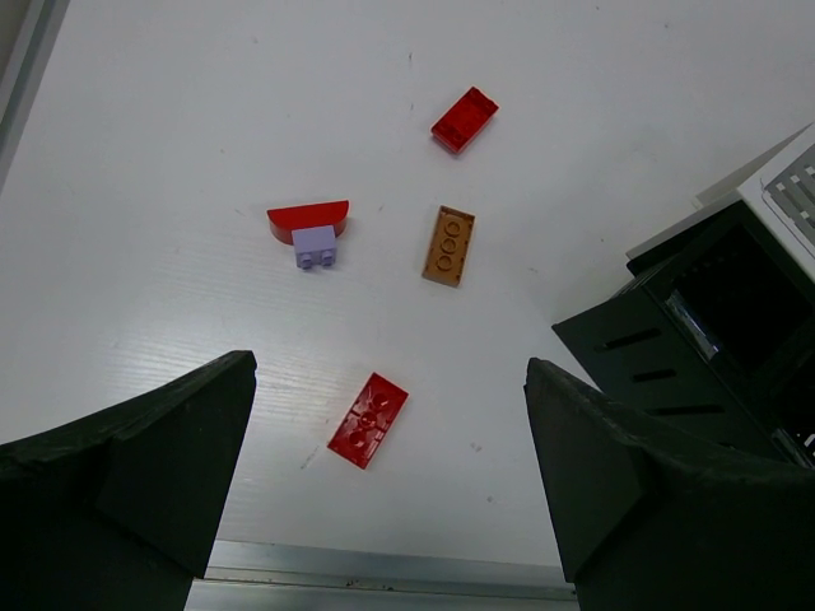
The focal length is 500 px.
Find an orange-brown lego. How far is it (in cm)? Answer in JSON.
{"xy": [453, 225], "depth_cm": 42.6}
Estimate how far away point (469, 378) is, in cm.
40.5
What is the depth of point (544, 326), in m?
0.427
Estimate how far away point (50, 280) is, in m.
0.369
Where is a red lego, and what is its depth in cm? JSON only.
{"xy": [358, 438], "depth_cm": 36.4}
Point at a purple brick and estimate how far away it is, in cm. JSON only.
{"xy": [315, 245], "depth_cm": 37.7}
